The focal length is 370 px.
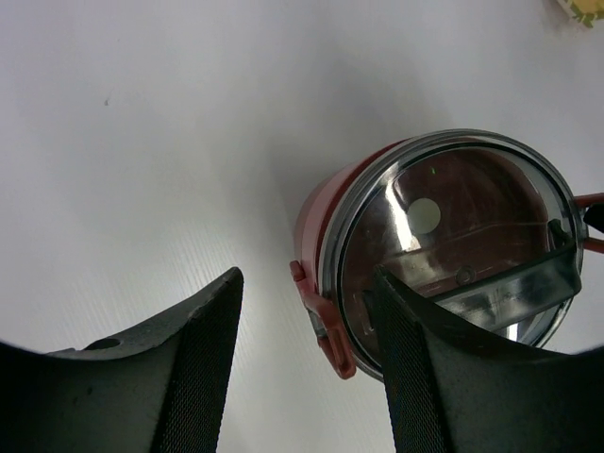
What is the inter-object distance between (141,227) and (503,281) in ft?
1.002

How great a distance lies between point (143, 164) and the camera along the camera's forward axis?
13.62 inches

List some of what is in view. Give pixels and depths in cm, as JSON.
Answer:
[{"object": "red latch", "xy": [326, 320], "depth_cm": 17.6}, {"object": "lid", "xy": [453, 237], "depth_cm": 21.9}]

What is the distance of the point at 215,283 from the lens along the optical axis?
0.124 meters

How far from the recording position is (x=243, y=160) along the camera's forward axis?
35.7 centimetres

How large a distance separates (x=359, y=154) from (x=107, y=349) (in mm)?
329

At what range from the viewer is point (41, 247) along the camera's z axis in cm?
33.8

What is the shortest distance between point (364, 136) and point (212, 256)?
0.192 m

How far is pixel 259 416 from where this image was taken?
14.69 inches

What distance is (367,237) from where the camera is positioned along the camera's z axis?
0.204m

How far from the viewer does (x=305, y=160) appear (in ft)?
1.198

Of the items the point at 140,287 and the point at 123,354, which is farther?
the point at 140,287

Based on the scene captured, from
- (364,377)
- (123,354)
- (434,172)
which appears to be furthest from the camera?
(364,377)

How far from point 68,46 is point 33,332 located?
26.6cm

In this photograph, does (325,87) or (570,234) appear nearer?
(570,234)

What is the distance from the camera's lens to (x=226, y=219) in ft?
1.175

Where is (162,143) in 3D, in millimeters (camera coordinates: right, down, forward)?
(-136, -79, 347)

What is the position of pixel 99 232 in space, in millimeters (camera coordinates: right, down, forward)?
(-195, 4, 344)
